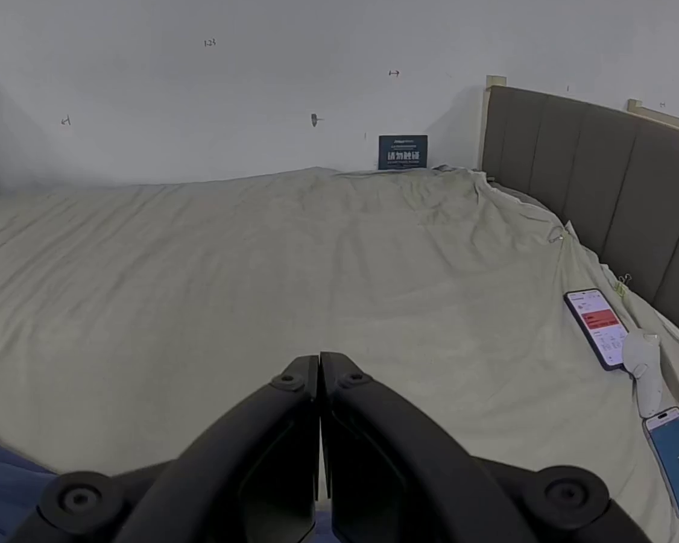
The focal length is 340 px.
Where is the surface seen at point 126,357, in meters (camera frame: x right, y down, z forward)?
(-0.295, 0.133, 0.419)

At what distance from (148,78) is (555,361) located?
1325mm

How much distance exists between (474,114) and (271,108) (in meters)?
0.722

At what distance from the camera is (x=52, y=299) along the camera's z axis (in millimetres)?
490

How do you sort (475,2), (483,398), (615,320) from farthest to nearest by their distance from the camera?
(475,2), (615,320), (483,398)

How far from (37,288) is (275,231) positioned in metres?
0.528

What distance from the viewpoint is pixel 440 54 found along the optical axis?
95.4 cm

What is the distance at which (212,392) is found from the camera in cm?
39.2

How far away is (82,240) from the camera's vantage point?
683 mm

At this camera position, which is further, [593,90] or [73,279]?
[593,90]

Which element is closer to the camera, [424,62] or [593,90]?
[424,62]

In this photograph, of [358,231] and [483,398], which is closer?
[483,398]

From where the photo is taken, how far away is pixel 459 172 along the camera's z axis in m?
1.043

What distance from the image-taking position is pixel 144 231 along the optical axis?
73.1 cm

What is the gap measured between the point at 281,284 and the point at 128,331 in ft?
0.865

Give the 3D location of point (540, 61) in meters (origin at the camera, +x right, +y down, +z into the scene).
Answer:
(0.773, -0.744, 0.969)

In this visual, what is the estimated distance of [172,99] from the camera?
3.173ft

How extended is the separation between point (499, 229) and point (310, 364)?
698mm

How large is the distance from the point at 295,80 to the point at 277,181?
34.0 cm

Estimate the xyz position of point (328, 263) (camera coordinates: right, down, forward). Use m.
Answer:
(-0.020, -0.015, 0.629)

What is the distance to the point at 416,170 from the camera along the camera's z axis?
110.2 centimetres

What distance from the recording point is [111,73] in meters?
0.883

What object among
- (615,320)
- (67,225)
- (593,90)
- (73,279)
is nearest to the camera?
(615,320)
